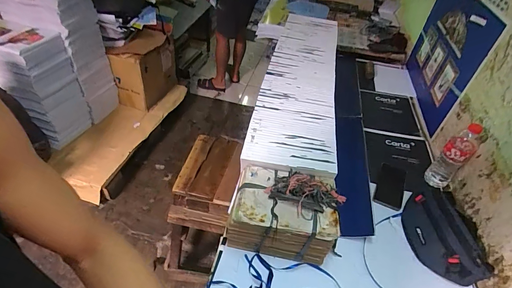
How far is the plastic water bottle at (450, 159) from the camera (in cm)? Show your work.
Edges: (481, 124), (428, 184)
Real span ≈ 23.8 cm
Apparent span = √((481 − 428)² + (184 − 124)²) = 80 px
Focal length ≈ 300 px
Distance = focal length × real span / apparent span = 300 × 23.8 / 80 = 89.2 cm
